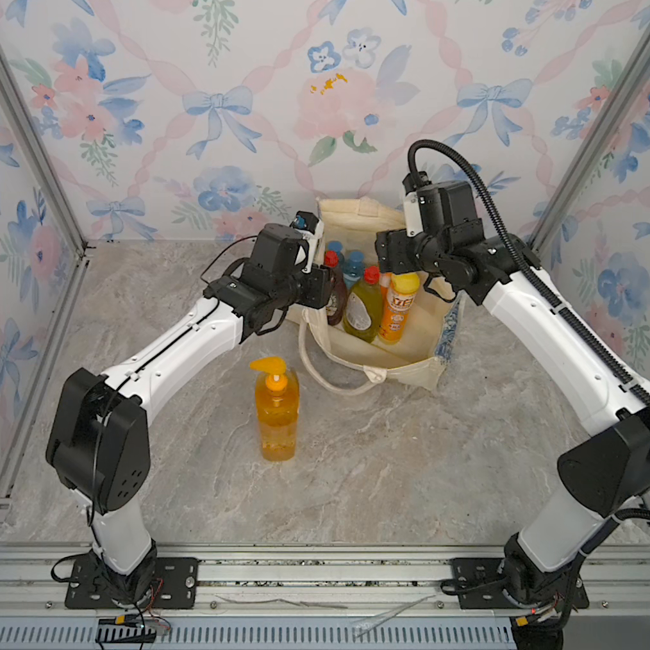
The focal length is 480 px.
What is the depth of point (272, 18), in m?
0.867
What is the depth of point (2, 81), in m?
0.902
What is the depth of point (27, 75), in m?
0.929
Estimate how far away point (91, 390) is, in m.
0.472
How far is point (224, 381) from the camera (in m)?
0.993
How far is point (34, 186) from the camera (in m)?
1.080
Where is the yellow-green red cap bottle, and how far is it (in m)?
(363, 309), 0.963 m
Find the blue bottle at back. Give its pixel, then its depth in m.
(352, 268), 1.007 m
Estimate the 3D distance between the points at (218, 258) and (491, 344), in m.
0.661
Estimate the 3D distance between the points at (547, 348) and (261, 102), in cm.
72.7
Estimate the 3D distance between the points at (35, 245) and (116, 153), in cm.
27.6
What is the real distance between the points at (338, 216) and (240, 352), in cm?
35.8
